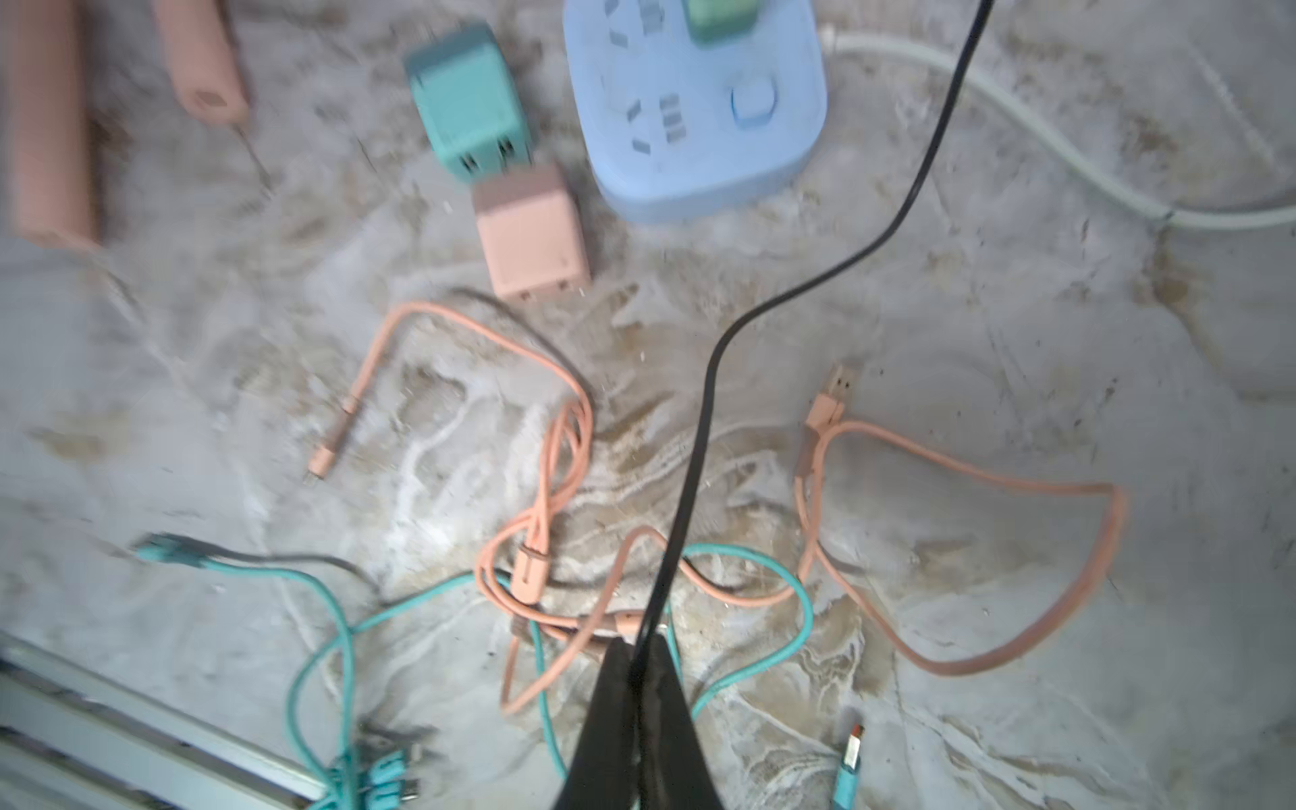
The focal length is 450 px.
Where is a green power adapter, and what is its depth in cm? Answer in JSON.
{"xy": [461, 82], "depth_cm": 18.9}
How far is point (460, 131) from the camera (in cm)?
19.0
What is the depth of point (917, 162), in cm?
20.0
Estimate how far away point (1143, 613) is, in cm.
19.2
